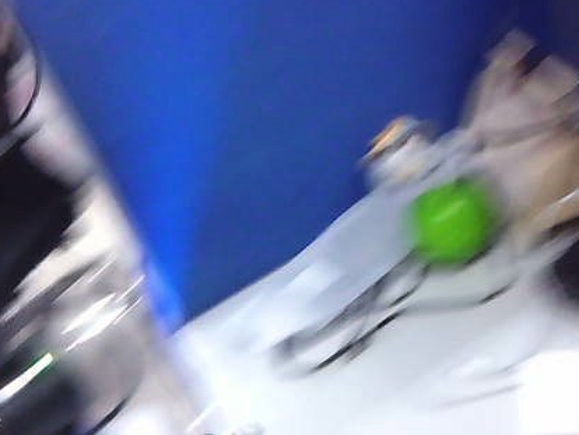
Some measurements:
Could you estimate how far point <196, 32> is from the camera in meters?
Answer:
~0.593 meters.
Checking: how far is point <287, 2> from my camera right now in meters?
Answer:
~0.620 meters.
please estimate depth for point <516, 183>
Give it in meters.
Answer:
~0.638 meters.
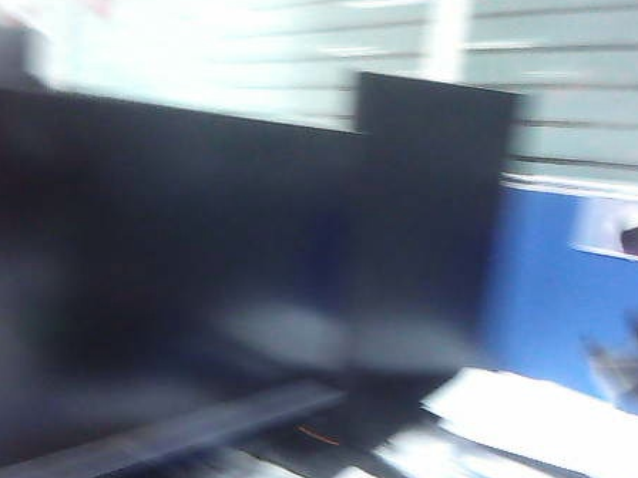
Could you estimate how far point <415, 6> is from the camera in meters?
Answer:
~1.299 meters.
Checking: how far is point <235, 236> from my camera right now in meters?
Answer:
~0.704 meters.
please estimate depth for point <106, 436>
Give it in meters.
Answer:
~0.630 meters.
